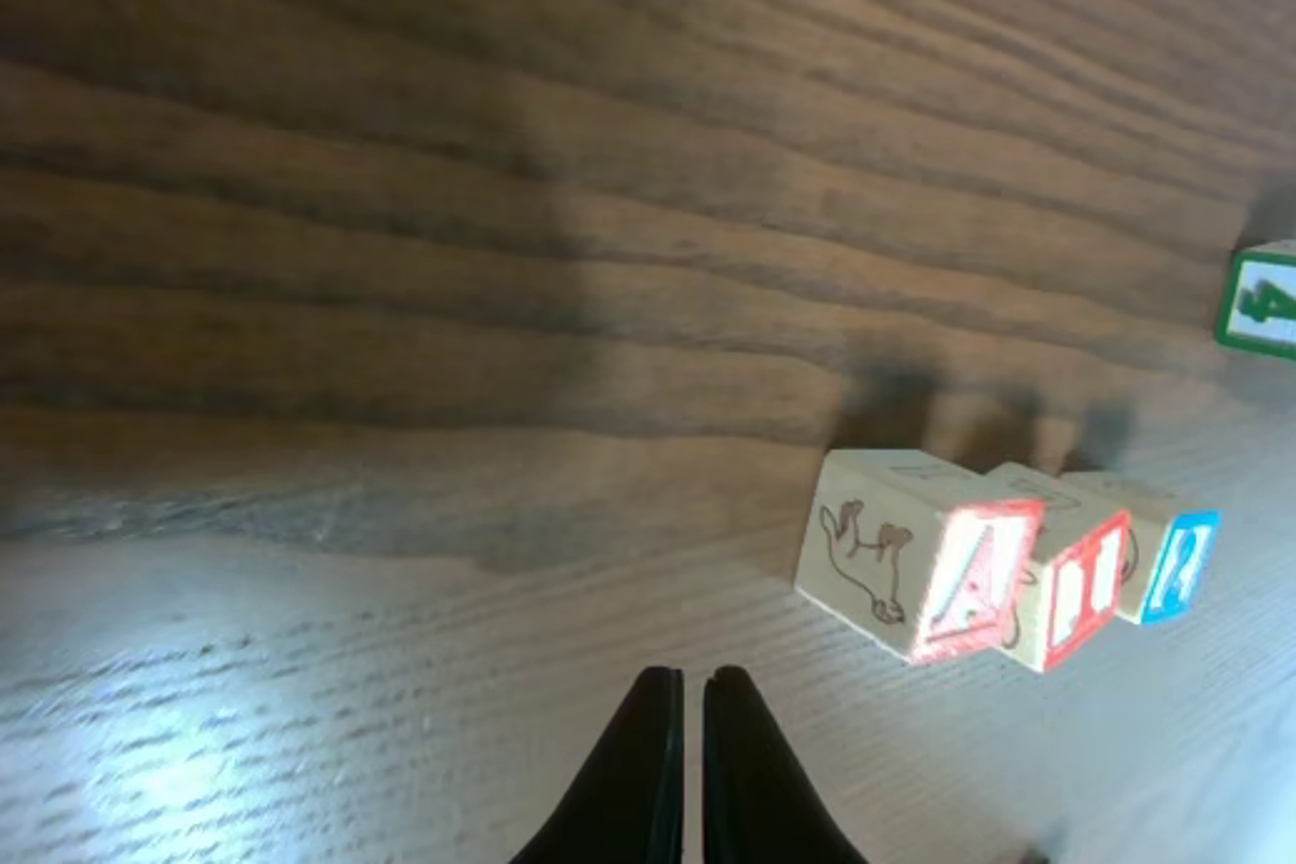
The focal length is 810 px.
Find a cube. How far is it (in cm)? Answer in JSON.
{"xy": [1067, 595], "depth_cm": 16.7}
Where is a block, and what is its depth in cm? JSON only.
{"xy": [917, 533], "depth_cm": 13.9}
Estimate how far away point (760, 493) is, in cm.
14.9
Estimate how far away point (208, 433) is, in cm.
9.2
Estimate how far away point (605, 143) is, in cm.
11.1
